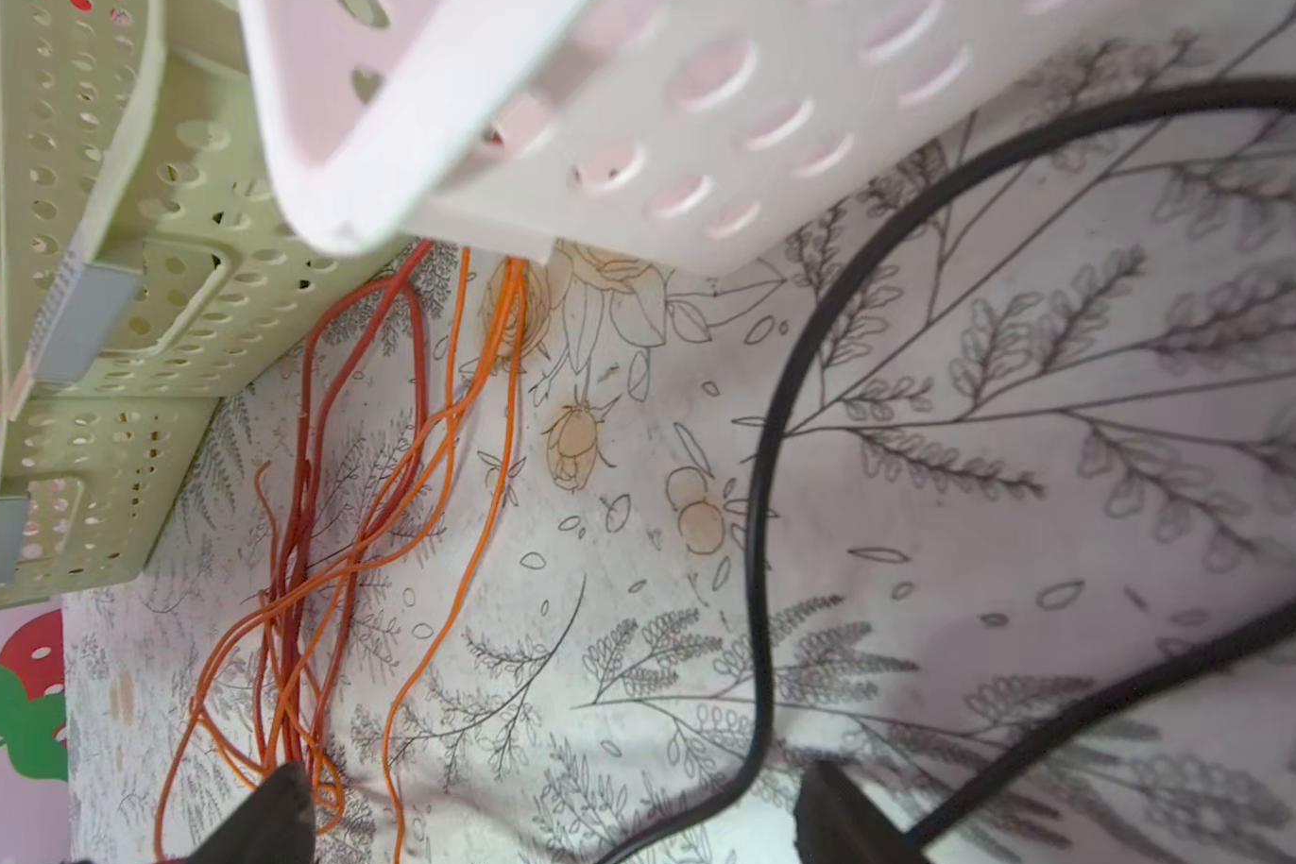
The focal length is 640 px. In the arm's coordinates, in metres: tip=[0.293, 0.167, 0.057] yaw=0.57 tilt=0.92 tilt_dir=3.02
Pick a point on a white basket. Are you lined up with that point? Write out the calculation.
White basket: pixel (720, 46)
Where the gripper would land if lowered vertically: (712, 718)
Gap right in the picture: about 0.040 m
Gap up in the picture: about 0.084 m
Picture right, in the arm's axes = (cos(yaw), sin(yaw)) = (cos(0.57), sin(0.57)) = (0.842, 0.540)
Picture up, in the arm's axes = (-sin(yaw), cos(yaw)) = (-0.540, 0.842)
Move = gap right * picture right + gap up * picture up = 0.040 * (0.842, 0.540) + 0.084 * (-0.540, 0.842) = (-0.012, 0.092) m
New position = tip + move = (0.293, 0.167) + (-0.012, 0.092) = (0.281, 0.259) m
Length of the move = sqrt((-0.012)^2 + 0.092^2) = 0.093 m
Lined up (within 0.02 m)? 0.093 >= 0.02, so no
